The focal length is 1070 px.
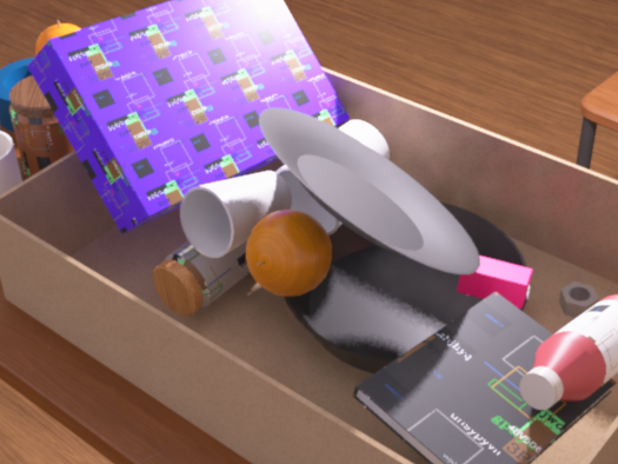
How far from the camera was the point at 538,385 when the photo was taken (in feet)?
2.688

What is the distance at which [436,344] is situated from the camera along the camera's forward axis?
2.912ft

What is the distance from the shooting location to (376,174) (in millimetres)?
1052

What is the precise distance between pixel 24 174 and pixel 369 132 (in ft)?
1.451

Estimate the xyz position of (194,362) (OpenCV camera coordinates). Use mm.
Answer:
(-96, 109, 899)

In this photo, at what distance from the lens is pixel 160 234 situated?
45.97 inches

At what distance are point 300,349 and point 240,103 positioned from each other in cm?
26.3

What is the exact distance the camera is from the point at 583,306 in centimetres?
103.8

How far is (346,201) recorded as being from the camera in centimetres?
94.8

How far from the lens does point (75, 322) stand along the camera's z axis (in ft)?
3.327

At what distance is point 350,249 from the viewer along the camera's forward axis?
1.128 m

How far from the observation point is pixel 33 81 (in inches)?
48.17

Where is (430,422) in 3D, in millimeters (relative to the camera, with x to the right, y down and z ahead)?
(93, 145, 822)

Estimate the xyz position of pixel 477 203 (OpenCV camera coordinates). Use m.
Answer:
(0.181, -0.031, 1.153)
